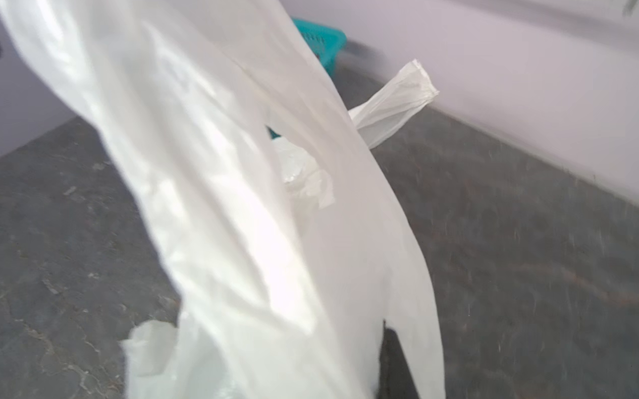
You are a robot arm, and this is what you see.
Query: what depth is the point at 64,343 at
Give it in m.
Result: The z-distance from the camera to the point at 64,343 is 0.44 m.
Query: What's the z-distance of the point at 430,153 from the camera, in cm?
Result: The depth of the point at 430,153 is 51 cm.
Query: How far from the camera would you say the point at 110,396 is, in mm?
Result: The range from the camera to the point at 110,396 is 400 mm.
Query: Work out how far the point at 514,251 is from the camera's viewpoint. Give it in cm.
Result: The depth of the point at 514,251 is 41 cm.
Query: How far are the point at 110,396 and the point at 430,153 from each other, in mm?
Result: The estimated distance from the point at 430,153 to the point at 110,396 is 465 mm.
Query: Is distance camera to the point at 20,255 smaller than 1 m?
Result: Yes
